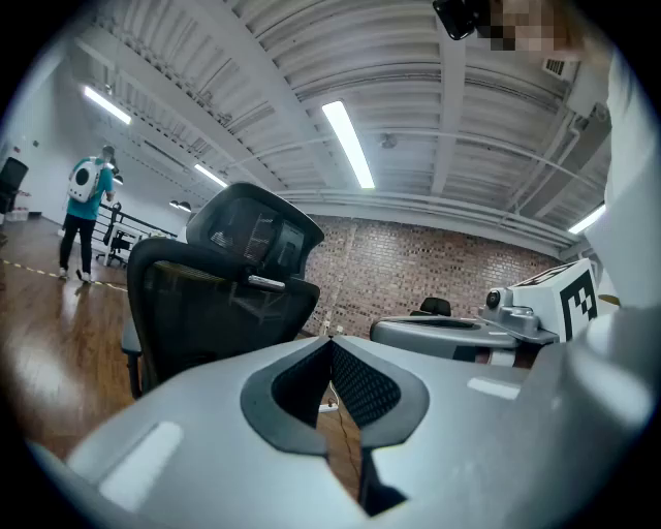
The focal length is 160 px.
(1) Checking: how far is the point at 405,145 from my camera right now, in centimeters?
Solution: 166.0 cm
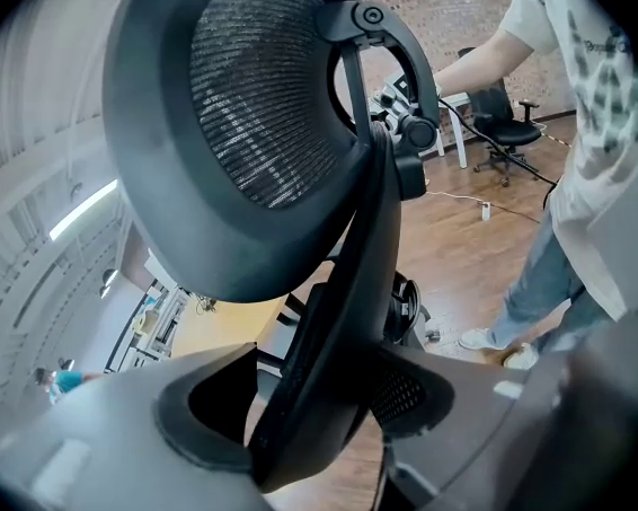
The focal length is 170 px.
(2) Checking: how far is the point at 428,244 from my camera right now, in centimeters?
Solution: 125.9 cm
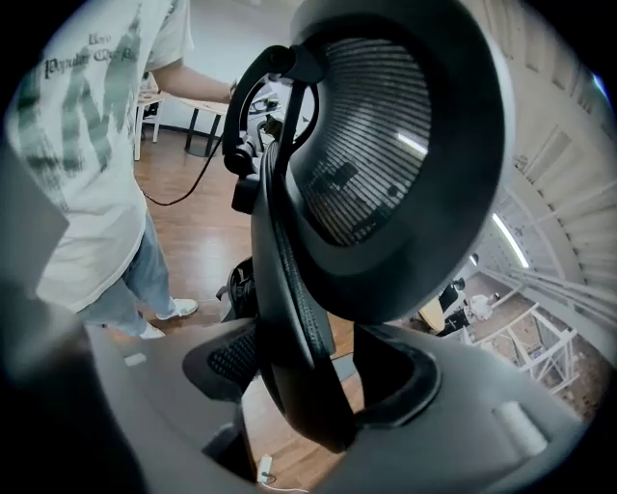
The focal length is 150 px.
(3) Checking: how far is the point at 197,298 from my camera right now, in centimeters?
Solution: 81.7 cm
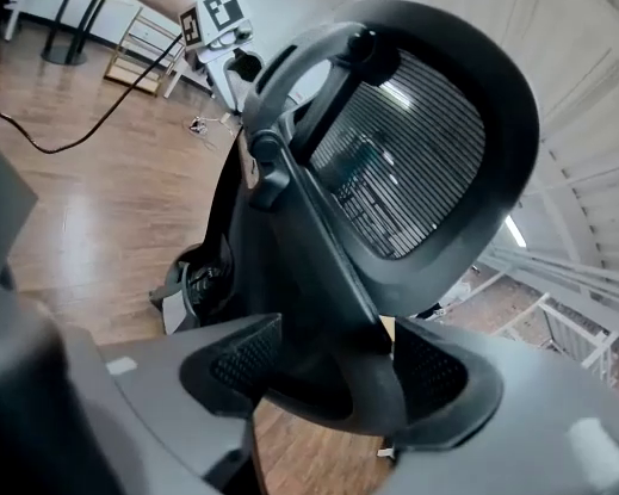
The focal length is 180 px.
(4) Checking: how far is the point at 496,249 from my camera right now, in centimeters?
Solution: 309.8 cm
